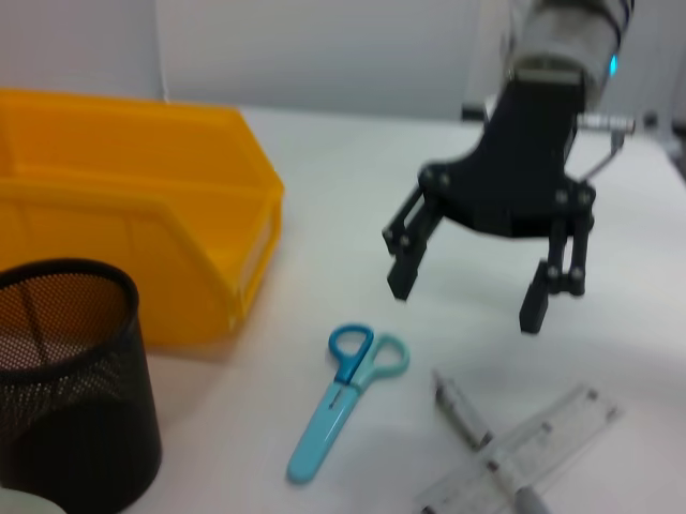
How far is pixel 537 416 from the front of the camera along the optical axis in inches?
14.86

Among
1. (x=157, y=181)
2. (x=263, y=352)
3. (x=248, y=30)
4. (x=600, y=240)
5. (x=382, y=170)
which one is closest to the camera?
(x=263, y=352)

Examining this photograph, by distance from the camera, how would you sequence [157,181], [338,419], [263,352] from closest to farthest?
[338,419], [263,352], [157,181]

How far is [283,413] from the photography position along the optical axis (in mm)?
381

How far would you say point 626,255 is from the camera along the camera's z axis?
539 mm

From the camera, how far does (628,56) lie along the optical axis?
71.68 inches

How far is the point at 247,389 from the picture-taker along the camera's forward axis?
39.7 centimetres

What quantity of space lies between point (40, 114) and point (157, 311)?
18.9 centimetres

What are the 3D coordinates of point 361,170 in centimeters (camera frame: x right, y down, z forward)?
(2.7, -9.1, 66.2)

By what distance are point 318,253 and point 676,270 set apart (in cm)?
28.4

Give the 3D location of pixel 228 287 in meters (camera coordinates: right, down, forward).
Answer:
(-0.062, 0.016, 0.378)

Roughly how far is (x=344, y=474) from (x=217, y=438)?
0.074m

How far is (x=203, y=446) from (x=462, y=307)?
0.209 meters

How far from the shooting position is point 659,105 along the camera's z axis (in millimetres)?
1911

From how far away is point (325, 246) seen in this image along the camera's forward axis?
53.7 centimetres

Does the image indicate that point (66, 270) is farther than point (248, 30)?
No

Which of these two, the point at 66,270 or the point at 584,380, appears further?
the point at 584,380

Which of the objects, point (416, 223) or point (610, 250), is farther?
point (610, 250)

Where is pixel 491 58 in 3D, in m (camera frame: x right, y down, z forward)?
(0.559, -0.725, 2.362)

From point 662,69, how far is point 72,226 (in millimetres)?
1885

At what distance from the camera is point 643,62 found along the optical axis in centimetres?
183.1

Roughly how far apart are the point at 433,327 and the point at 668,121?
1799 mm

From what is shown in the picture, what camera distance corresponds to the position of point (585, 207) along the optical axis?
0.311 metres
